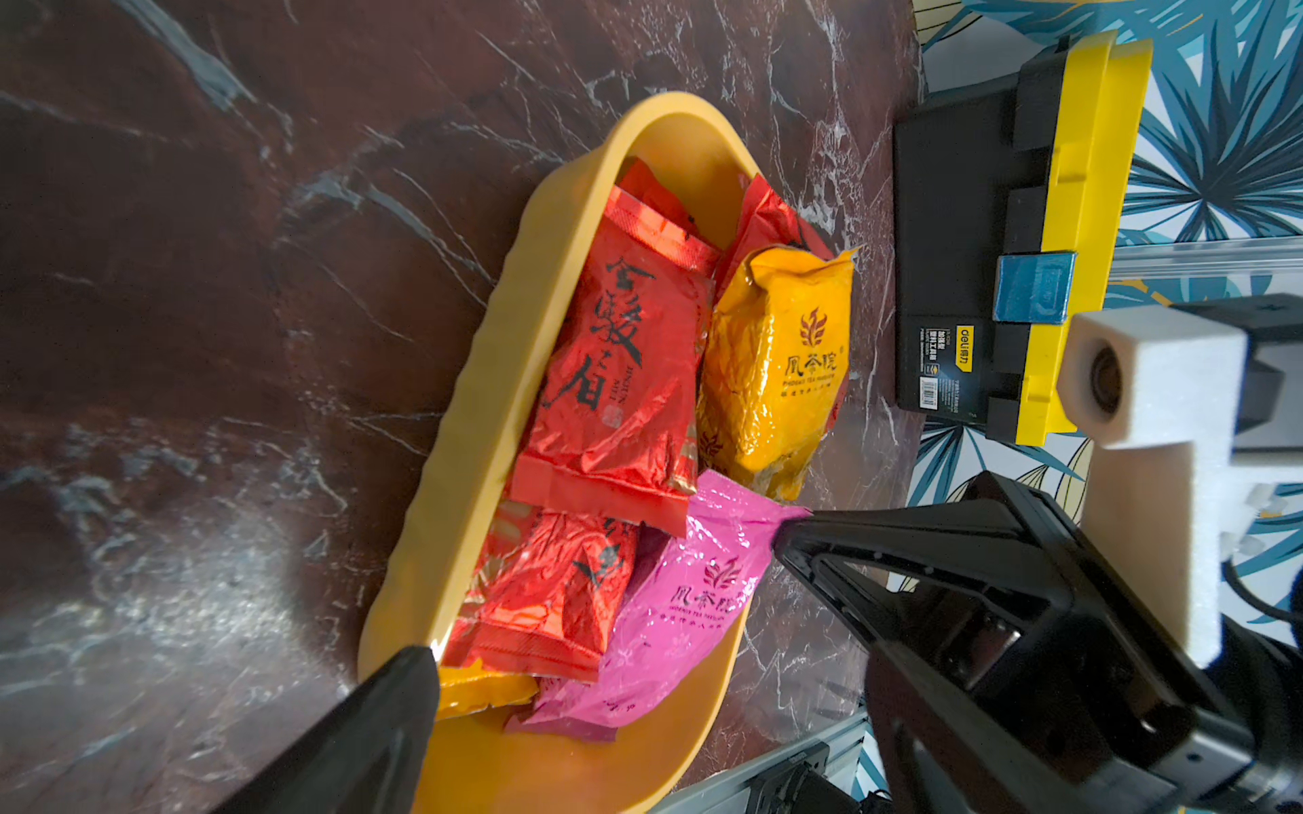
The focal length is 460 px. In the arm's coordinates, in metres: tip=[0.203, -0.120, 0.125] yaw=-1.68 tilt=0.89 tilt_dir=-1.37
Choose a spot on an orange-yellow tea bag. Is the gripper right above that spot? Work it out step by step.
Orange-yellow tea bag: at (776, 360)
Going straight down, the gripper lands at: (511, 571)
Gap right in the image ≈ 0.082 m
Gap up in the image ≈ 0.049 m
Image right, in the arm's axes = (cos(yaw), sin(yaw)) = (cos(-1.68), sin(-1.68)) = (-0.109, -0.994)
Image up, in the arm's axes = (-sin(yaw), cos(yaw)) = (0.994, -0.109)
Move = gap right × image right + gap up × image up = 0.082 × (-0.109, -0.994) + 0.049 × (0.994, -0.109) = (0.040, -0.087) m
Target = tip + move = (0.203, -0.120) + (0.040, -0.087) = (0.243, -0.207) m
Length of the move = √(0.040² + (-0.087)²) = 0.096 m
Lined up (within 0.02 m)? 0.096 ≥ 0.02, so no
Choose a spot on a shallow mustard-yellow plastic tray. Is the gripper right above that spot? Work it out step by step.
Shallow mustard-yellow plastic tray: at (491, 770)
Going straight down, the gripper lands at: (511, 571)
Gap right in the image ≈ 0.001 m
Gap up in the image ≈ -0.085 m
Image right, in the arm's axes = (cos(yaw), sin(yaw)) = (cos(-1.68), sin(-1.68)) = (-0.109, -0.994)
Image up, in the arm's axes = (-sin(yaw), cos(yaw)) = (0.994, -0.109)
Move = gap right × image right + gap up × image up = 0.001 × (-0.109, -0.994) + (-0.085) × (0.994, -0.109) = (-0.085, 0.008) m
Target = tip + move = (0.203, -0.120) + (-0.085, 0.008) = (0.118, -0.112) m
Length of the move = √((-0.085)² + 0.008²) = 0.085 m
Lined up (within 0.02 m)? 0.085 ≥ 0.02, so no
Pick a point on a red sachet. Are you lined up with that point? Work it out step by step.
Red sachet: at (608, 459)
Going straight down, the gripper lands at: (511, 571)
Gap right in the image ≈ 0.022 m
Gap up in the image ≈ 0.029 m
Image right, in the arm's axes = (cos(yaw), sin(yaw)) = (cos(-1.68), sin(-1.68)) = (-0.109, -0.994)
Image up, in the arm's axes = (-sin(yaw), cos(yaw)) = (0.994, -0.109)
Move = gap right × image right + gap up × image up = 0.022 × (-0.109, -0.994) + 0.029 × (0.994, -0.109) = (0.026, -0.025) m
Target = tip + move = (0.203, -0.120) + (0.026, -0.025) = (0.229, -0.145) m
Length of the move = √(0.026² + (-0.025)²) = 0.036 m
Lined up (within 0.02 m)? 0.036 ≥ 0.02, so no
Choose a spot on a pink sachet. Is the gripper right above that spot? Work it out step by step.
Pink sachet: at (694, 580)
Going straight down, the gripper lands at: (511, 571)
Gap right in the image ≈ 0.061 m
Gap up in the image ≈ -0.024 m
Image right, in the arm's axes = (cos(yaw), sin(yaw)) = (cos(-1.68), sin(-1.68)) = (-0.109, -0.994)
Image up, in the arm's axes = (-sin(yaw), cos(yaw)) = (0.994, -0.109)
Move = gap right × image right + gap up × image up = 0.061 × (-0.109, -0.994) + (-0.024) × (0.994, -0.109) = (-0.031, -0.058) m
Target = tip + move = (0.203, -0.120) + (-0.031, -0.058) = (0.172, -0.178) m
Length of the move = √((-0.031)² + (-0.058)²) = 0.066 m
Lined up (within 0.02 m)? 0.066 ≥ 0.02, so no
